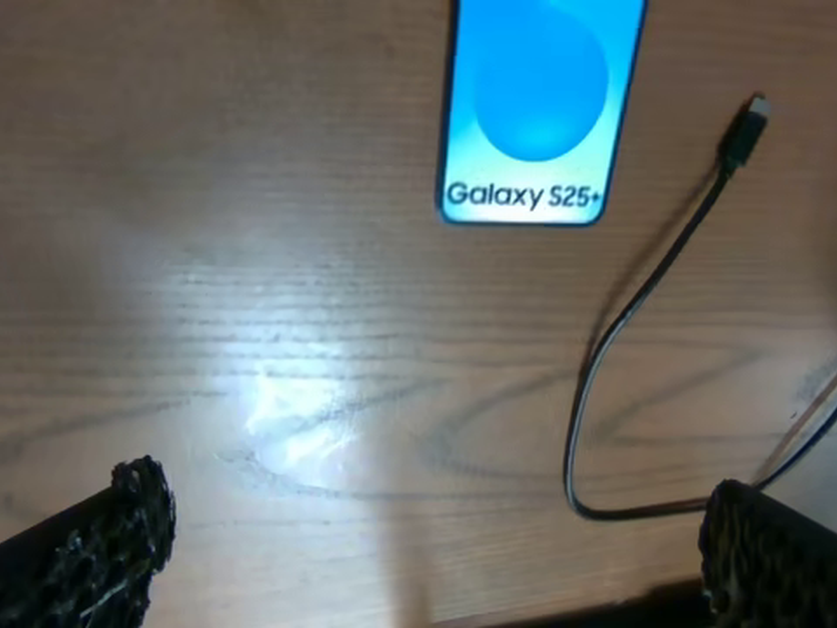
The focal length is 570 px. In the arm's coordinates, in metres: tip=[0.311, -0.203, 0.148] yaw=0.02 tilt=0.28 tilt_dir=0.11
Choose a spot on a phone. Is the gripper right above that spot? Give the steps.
Phone: pixel (530, 114)
Where the gripper would land: (328, 242)
Error right in the picture: about 0.080 m
Error up in the picture: about 0.049 m
Picture right, in the arm's axes = (cos(yaw), sin(yaw)) = (cos(0.02), sin(0.02)) = (1.000, 0.020)
Picture up, in the arm's axes = (-sin(yaw), cos(yaw)) = (-0.020, 1.000)
Move = error right * picture right + error up * picture up = 0.080 * (1.000, 0.020) + 0.049 * (-0.020, 1.000) = (0.079, 0.051) m
New position = tip + move = (0.311, -0.203) + (0.079, 0.051) = (0.390, -0.152) m
Distance to move = sqrt(0.079^2 + 0.051^2) = 0.094 m
Lined up (within 0.02 m)? 0.094 >= 0.02, so no
